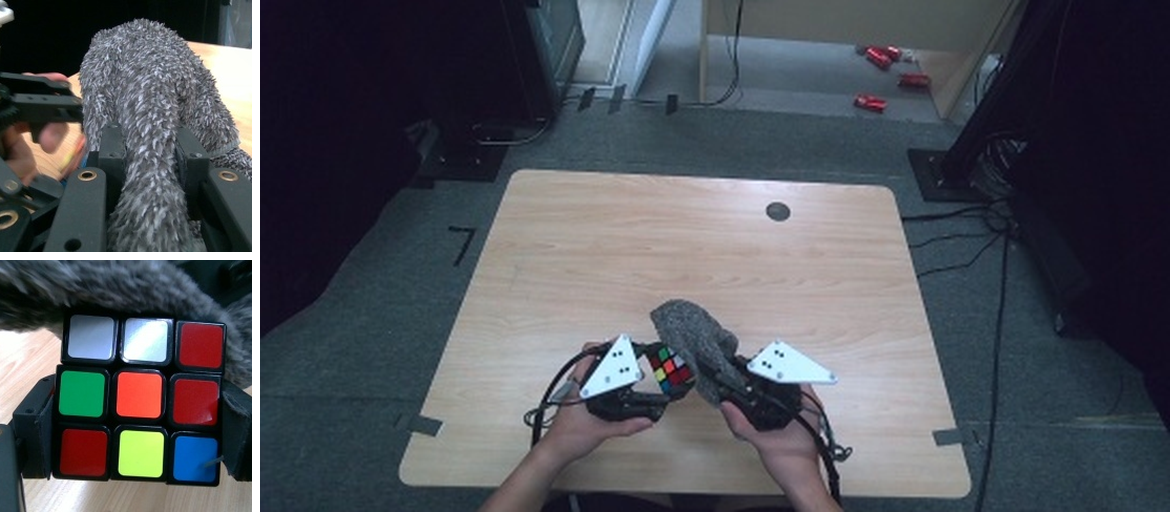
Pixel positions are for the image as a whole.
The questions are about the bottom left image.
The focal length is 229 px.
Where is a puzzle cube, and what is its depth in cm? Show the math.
Location: (141, 401)
Opposite edges: (134, 480), (142, 315)
Size in the image = sqrt((142 - 134)^2 + (480 - 315)^2) = 165 px
Physical size ≈ 6.3 cm
Depth = focal length * physical size / size in the image = 229 * 6.3 / 165 = 8.7 cm
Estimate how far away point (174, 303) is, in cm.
8.6
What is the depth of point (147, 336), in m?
0.09
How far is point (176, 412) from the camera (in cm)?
8.6
